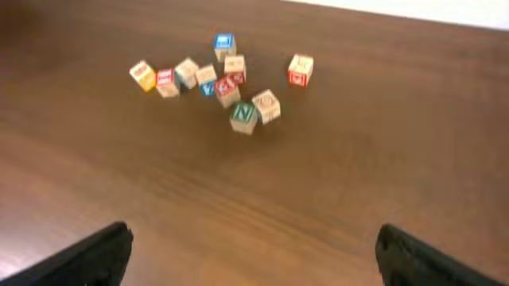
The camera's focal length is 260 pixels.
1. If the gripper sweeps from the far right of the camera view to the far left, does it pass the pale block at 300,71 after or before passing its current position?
before
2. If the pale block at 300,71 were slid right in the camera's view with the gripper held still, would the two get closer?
no
